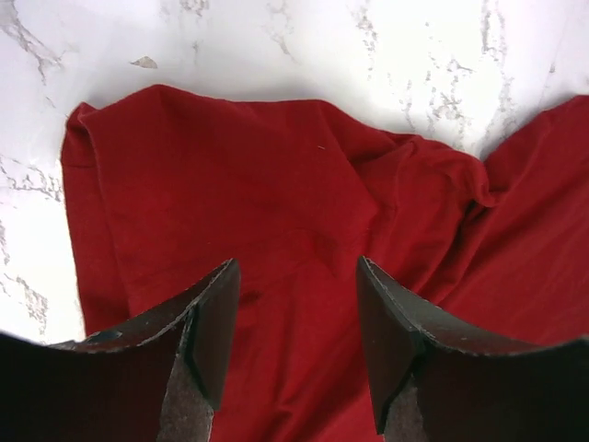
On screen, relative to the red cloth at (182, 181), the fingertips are lower.
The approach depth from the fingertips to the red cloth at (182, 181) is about 6.2 cm.
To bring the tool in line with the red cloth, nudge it left.
